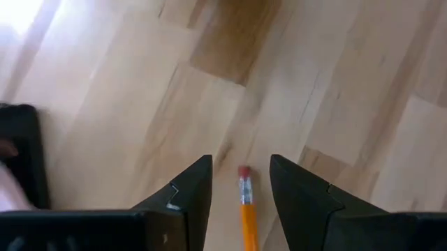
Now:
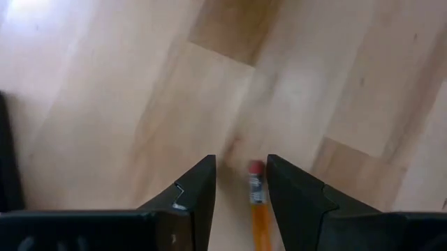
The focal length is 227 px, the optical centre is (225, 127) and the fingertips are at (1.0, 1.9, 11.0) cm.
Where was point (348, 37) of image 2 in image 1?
[325, 60]
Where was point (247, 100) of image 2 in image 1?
[238, 114]
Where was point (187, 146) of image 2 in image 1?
[188, 154]
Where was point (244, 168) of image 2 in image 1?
[236, 173]
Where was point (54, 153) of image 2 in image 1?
[76, 158]
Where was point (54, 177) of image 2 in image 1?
[75, 179]
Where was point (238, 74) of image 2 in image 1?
[231, 93]
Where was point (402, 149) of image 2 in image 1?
[375, 156]
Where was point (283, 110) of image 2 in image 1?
[269, 123]
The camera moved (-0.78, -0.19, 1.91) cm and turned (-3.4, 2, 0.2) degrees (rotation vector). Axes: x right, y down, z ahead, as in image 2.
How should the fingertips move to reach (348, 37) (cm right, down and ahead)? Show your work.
Same point in image 1: (325, 60)
Lens distortion: small
With the camera's turn undone = (325, 60) rotated by (3.4, -2, -0.2) degrees = (317, 46)
Shift in x = 317 − 348 = -31 px
Pixels from centre = 317 − 225 = 92 px
Depth = (focal length × move right − pixels from centre × move ahead) ÷ shift = (227 × (-0.78) − 92 × 1.91) ÷ (-31) = (-177.06 − 175.72) ÷ (-31) = -352.78 ÷ (-31) = 11.4 cm
Right of the camera = (x − centre x) × depth ÷ focal length = (348 − 225) × 11.4 ÷ 227 = 6.2 cm
Down from the camera = (y − centre y) × depth ÷ focal length = (37 − 127) × 11.4 ÷ 227 = -4.5 cm
From the fingertips = (right, down, depth) − fingertips = (6.2, -4.5, 11.4) − (1.0, 1.9, 11.0) = (5.2, -6.4, 0.4) cm
Is that point where the fingertips would close? no
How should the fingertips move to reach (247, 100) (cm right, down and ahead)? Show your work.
Same point in image 1: (238, 114)
Lens distortion: small
With the camera's turn undone = (238, 114) rotated by (3.4, -2, -0.2) degrees = (230, 100)
Shift in x = 230 − 247 = -17 px
Pixels from centre = 230 − 225 = 5 px
Depth = (focal length × move right − pixels from centre × move ahead) ÷ shift = (227 × (-0.78) − 5 × 1.91) ÷ (-17) = (-177.06 − 9.55) ÷ (-17) = -186.61 ÷ (-17) = 11.0 cm
Right of the camera = (x − centre x) × depth ÷ focal length = (247 − 225) × 11.0 ÷ 227 = 1.1 cm
Down from the camera = (y − centre y) × depth ÷ focal length = (100 − 127) × 11.0 ÷ 227 = -1.3 cm
From the fingertips = (right, down, depth) − fingertips = (1.1, -1.3, 11.0) − (1.0, 1.9, 11.0) = (0.1, -3.2, 0.0) cm
Is that point where the fingertips would close? no
